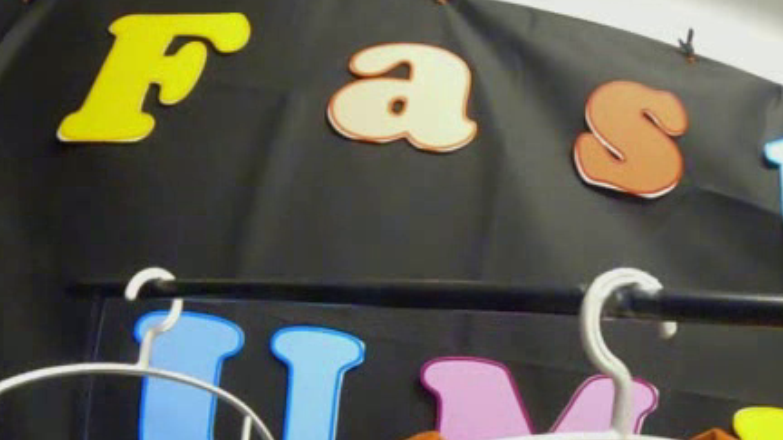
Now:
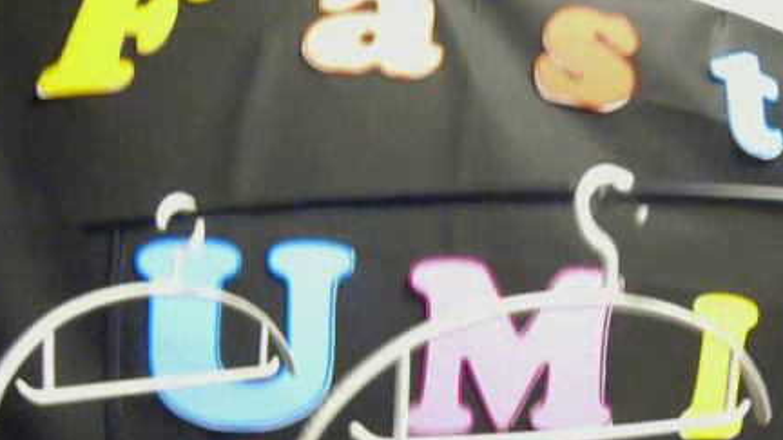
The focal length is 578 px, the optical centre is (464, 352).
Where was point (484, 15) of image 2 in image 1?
[524, 85]
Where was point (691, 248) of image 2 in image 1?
[732, 356]
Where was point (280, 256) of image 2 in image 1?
[284, 339]
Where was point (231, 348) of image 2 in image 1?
[219, 435]
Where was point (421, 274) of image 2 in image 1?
[434, 371]
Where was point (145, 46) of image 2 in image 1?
[169, 97]
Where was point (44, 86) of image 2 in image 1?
[65, 129]
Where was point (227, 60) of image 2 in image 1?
[250, 120]
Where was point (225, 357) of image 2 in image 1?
out of view
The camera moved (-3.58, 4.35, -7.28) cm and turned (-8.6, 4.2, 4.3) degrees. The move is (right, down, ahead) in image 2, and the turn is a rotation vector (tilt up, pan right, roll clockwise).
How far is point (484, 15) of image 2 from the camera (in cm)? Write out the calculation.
In image 1: (524, 85)
Lens distortion: too large to triangulate
Estimated depth: about 83.9 cm
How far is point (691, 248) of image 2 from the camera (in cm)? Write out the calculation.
In image 1: (732, 356)
Lens distortion: too large to triangulate
Estimated depth: about 88.9 cm
